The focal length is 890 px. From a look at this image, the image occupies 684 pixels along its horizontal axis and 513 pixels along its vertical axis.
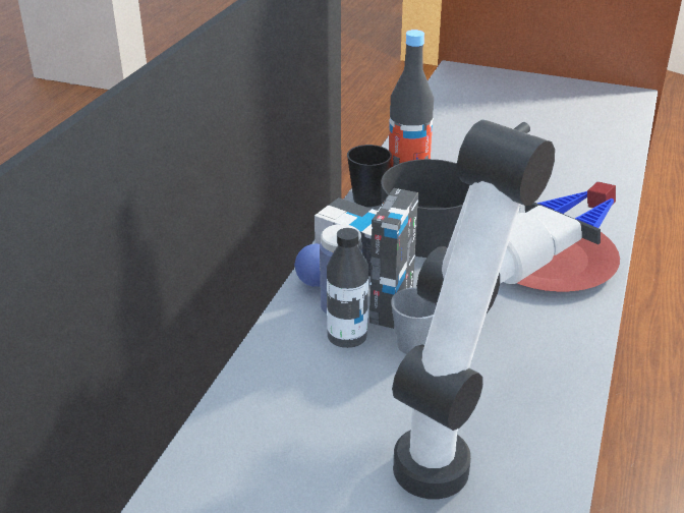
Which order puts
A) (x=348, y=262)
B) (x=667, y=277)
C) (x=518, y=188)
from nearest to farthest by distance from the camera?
1. (x=518, y=188)
2. (x=348, y=262)
3. (x=667, y=277)

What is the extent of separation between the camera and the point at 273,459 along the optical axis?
3.593 feet

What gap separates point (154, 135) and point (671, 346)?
156.5 centimetres

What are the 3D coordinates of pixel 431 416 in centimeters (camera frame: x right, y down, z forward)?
(9.8, 17.7, 97.9)

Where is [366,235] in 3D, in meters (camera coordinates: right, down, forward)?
(0.039, -0.032, 1.376)

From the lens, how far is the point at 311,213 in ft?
7.558

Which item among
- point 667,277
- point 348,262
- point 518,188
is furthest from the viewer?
point 667,277

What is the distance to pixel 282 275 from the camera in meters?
2.184

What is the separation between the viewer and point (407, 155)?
5.117 ft

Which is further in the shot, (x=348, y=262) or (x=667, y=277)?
(x=667, y=277)

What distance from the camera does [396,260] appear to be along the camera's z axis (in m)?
1.236

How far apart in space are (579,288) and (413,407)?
484 mm

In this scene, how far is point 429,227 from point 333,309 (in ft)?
0.876

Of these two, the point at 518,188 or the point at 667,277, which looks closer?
the point at 518,188

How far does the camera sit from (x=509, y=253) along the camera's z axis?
1091 millimetres

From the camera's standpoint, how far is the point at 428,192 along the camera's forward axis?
5.172ft

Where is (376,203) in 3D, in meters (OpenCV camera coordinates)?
(0.061, -0.096, 1.591)

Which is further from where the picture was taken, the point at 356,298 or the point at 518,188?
the point at 356,298

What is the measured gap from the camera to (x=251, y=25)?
1745mm

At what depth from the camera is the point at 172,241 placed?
63.21 inches

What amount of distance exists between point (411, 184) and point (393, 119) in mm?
118

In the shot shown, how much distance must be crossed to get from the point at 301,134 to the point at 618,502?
1.104 meters

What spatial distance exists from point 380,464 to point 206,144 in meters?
0.793
